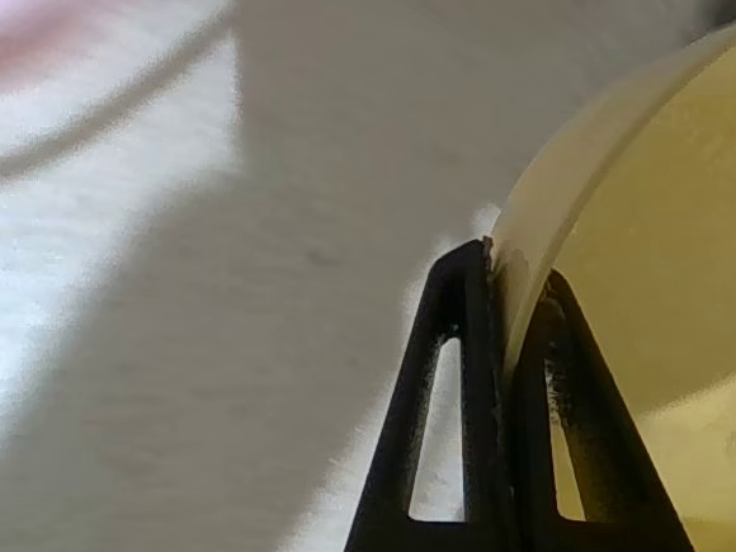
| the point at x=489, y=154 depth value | 28.4 centimetres |
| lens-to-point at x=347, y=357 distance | 28.7 centimetres |
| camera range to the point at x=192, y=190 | 27.0 centimetres |
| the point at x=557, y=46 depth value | 28.2 centimetres |
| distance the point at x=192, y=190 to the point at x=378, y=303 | 7.3 centimetres |
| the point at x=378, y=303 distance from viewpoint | 28.6 centimetres |
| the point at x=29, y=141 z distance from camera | 26.0 centimetres |
